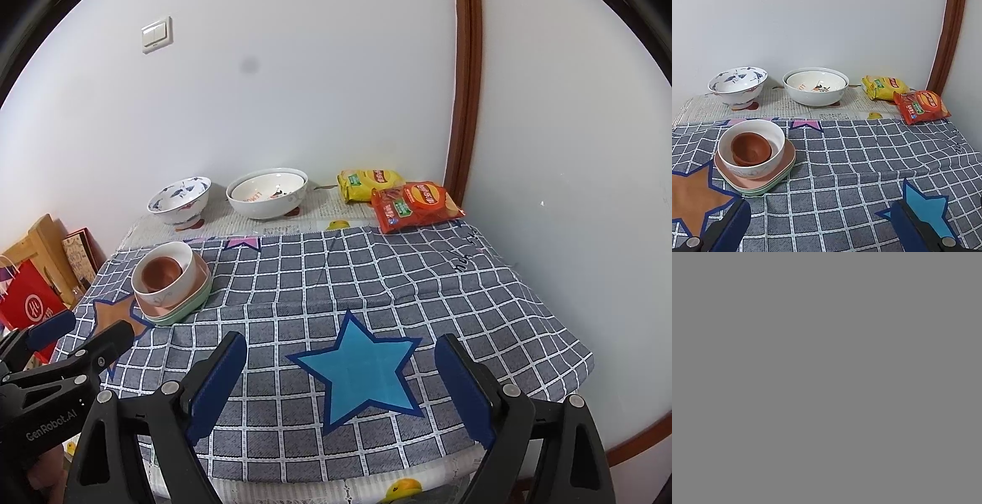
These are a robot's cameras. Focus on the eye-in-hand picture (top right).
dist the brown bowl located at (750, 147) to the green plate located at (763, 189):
3in
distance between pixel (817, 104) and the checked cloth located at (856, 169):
9in
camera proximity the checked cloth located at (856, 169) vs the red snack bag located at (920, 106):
the checked cloth
